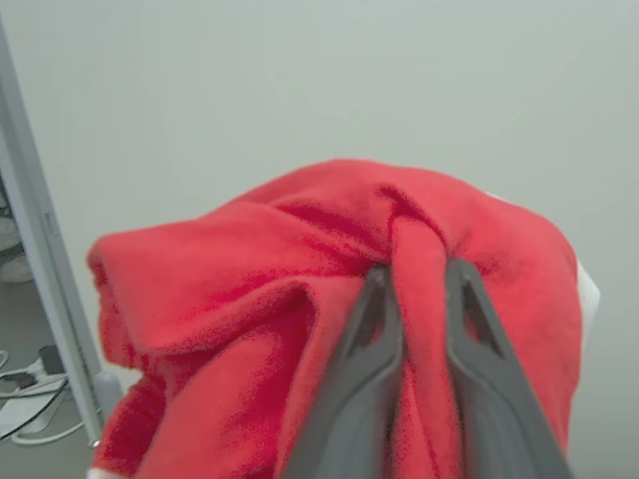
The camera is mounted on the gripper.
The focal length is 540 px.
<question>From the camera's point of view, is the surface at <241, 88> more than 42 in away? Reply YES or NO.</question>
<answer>NO</answer>
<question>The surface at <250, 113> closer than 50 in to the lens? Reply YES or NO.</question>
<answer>YES</answer>
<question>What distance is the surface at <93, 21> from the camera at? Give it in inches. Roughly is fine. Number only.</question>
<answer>26</answer>
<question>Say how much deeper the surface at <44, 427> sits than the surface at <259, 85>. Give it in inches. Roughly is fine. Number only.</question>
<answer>24</answer>
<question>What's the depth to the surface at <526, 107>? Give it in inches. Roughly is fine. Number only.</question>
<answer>21</answer>
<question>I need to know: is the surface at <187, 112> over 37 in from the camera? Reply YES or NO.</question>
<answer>NO</answer>
